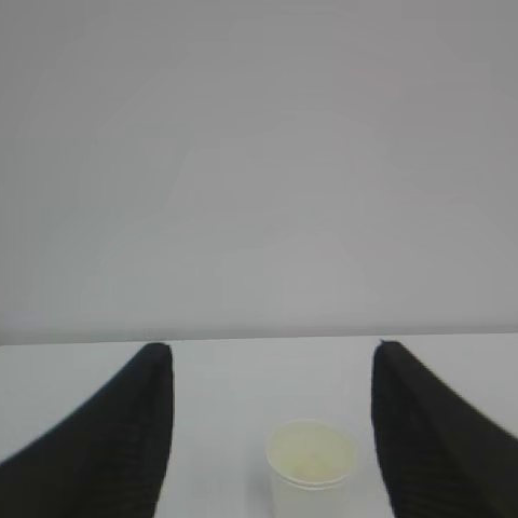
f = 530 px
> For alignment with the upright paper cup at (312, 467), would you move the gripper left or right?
Right!
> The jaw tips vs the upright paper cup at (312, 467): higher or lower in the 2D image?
The jaw tips are higher in the 2D image.
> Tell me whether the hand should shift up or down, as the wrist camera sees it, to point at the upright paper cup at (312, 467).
Down, as the camera sees it.
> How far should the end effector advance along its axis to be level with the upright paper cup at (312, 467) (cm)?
Around 26.8 centimeters to go.
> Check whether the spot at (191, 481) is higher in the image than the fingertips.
No.
